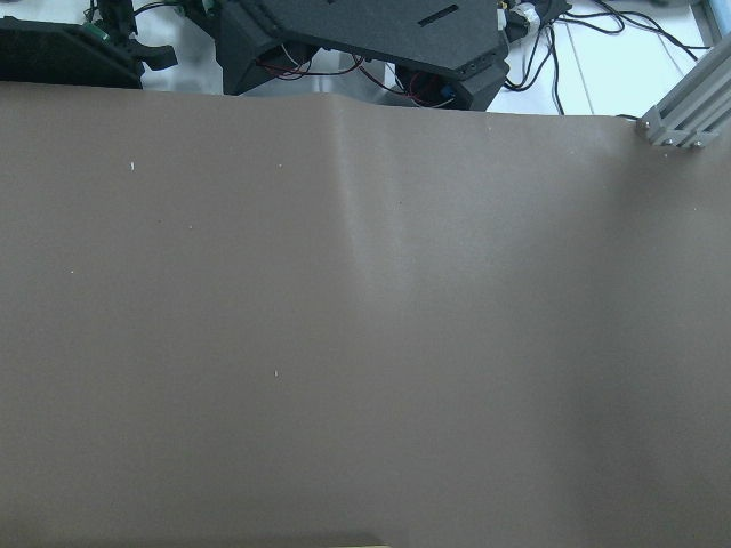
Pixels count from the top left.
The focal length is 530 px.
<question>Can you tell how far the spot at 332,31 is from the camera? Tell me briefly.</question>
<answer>The camera is separated from the spot at 332,31 by 46.6 cm.</answer>
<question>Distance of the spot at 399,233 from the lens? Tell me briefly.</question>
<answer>The camera is separated from the spot at 399,233 by 43.5 cm.</answer>
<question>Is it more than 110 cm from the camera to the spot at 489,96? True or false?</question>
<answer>False</answer>
